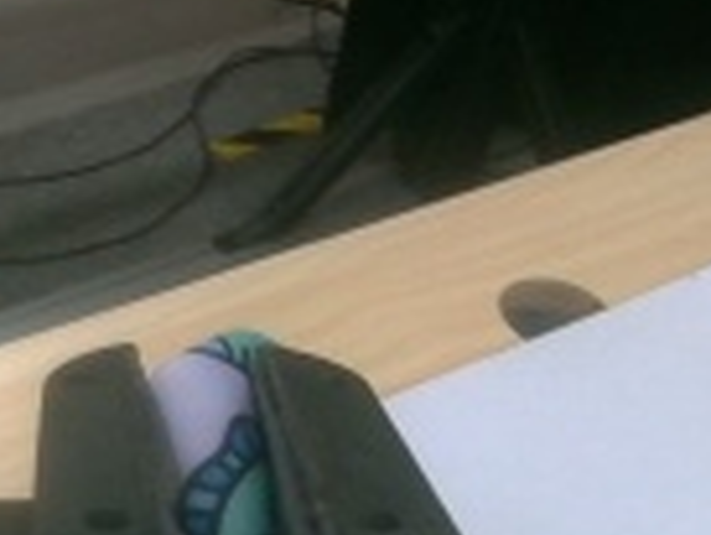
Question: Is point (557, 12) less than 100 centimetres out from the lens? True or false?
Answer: False.

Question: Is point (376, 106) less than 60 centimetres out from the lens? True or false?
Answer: False.

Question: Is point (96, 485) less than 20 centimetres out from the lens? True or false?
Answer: True.

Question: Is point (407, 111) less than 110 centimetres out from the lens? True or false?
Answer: False.

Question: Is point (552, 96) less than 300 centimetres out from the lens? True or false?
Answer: True.

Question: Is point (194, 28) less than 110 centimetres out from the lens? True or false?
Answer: False.

